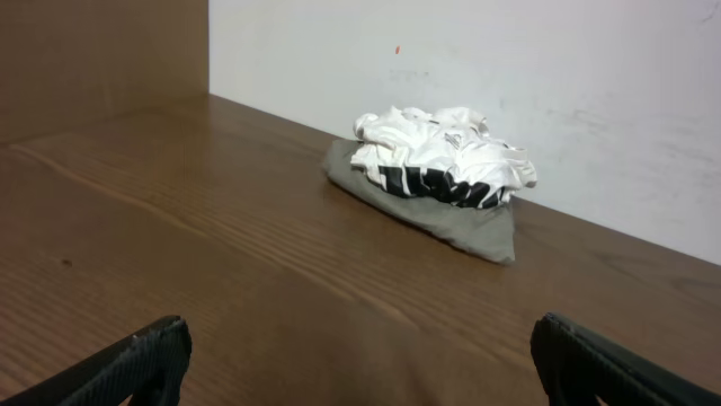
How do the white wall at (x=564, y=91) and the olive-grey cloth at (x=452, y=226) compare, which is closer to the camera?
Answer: The olive-grey cloth is nearer the lens.
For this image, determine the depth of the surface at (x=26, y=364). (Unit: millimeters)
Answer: Around 233 mm.
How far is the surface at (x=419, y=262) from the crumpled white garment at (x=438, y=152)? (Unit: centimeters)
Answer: I'd say 13.4 cm.
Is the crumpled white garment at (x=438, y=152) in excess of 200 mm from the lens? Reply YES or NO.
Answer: YES
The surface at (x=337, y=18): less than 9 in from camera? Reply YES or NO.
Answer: NO
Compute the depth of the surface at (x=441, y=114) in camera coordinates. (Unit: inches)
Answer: Roughly 20.3 in.
